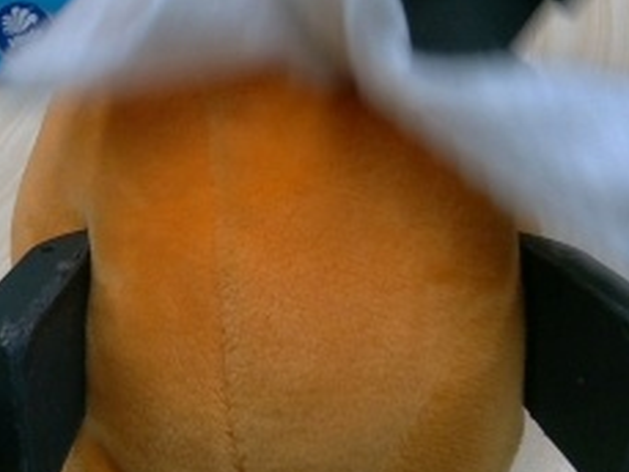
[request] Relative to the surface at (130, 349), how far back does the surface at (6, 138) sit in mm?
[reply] 199
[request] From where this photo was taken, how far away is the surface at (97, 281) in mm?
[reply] 78
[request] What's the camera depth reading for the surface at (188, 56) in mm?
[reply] 70
